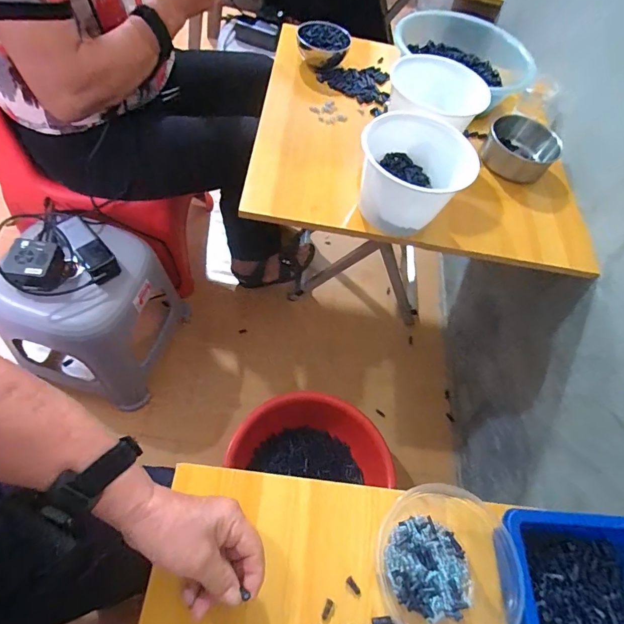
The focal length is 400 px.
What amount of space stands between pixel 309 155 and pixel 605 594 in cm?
72.0

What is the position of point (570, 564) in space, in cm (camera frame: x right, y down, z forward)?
(26.2, 25.7, 41.4)

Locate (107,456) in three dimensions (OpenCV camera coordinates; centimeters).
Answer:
(-16.7, 11.8, 31.9)

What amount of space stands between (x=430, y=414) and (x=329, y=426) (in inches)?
11.57

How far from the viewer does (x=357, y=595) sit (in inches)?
15.21

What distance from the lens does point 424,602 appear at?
38.2cm

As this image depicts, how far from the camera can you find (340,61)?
0.88 meters

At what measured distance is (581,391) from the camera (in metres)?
0.69

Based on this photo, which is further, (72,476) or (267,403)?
(267,403)

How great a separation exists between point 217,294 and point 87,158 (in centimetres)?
46.7

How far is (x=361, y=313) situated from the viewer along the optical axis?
122.0cm

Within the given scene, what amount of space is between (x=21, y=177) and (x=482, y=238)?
3.071 ft

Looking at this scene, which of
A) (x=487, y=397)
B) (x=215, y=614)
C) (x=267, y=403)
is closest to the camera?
(x=215, y=614)

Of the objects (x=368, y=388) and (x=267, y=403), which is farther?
(x=368, y=388)

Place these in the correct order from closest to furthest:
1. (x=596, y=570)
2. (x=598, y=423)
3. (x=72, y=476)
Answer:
(x=72, y=476), (x=596, y=570), (x=598, y=423)

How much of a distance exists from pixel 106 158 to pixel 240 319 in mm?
503

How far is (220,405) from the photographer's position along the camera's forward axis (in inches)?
39.04

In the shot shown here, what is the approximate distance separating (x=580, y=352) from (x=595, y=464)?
0.18m

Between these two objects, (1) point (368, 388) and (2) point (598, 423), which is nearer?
(2) point (598, 423)

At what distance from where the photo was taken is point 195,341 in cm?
105.7

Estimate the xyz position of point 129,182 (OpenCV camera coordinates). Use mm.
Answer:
(-387, -274, 847)

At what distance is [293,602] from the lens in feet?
1.24

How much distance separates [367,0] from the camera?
1.43 meters
